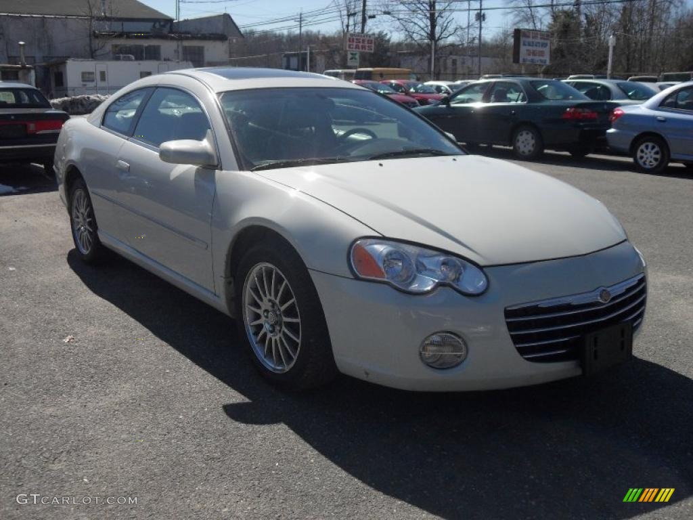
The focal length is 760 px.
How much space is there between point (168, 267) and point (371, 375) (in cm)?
183

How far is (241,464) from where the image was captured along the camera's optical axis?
3033mm

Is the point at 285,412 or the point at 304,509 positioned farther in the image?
the point at 285,412

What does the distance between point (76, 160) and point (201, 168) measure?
1959 millimetres

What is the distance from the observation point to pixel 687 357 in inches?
163

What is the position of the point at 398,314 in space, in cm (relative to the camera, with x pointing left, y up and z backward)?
(-21, -22, -306)

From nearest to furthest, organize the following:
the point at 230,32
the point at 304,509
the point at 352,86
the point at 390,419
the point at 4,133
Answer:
the point at 304,509 < the point at 390,419 < the point at 352,86 < the point at 4,133 < the point at 230,32

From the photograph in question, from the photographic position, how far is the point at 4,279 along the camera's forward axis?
5668 mm

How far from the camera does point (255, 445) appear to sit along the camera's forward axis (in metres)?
3.18

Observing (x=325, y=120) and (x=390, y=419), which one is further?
(x=325, y=120)

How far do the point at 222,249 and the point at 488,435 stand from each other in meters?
1.62

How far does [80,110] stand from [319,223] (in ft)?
87.8

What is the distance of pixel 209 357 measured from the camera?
13.6 feet

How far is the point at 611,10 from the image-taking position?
55.3m

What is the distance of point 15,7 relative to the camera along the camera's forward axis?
5009 centimetres

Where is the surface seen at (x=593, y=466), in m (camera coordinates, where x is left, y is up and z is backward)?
(-0.98, -0.82, -3.01)

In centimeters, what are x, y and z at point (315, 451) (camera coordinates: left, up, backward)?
(13, -79, -314)

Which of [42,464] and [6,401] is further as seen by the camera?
[6,401]

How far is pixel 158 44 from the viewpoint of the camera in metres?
51.2

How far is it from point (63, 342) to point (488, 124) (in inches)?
444

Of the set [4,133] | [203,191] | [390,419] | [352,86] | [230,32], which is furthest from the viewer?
[230,32]

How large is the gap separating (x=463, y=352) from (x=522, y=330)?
0.86ft

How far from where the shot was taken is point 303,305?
3.39 m
